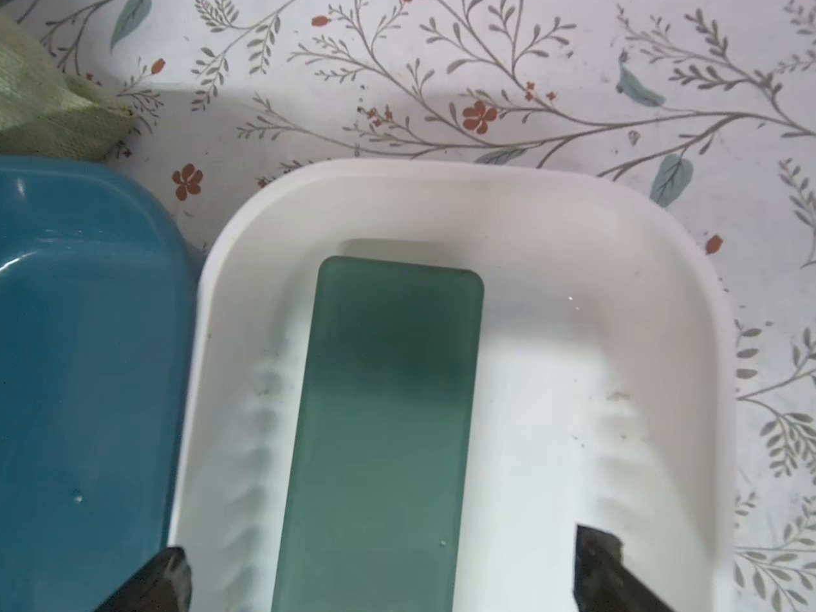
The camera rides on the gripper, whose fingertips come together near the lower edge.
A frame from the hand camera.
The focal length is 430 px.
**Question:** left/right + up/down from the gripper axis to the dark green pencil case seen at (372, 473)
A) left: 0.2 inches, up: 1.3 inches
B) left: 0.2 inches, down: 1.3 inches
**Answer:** B

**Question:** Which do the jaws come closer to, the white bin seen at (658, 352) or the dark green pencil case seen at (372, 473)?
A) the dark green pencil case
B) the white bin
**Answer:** A

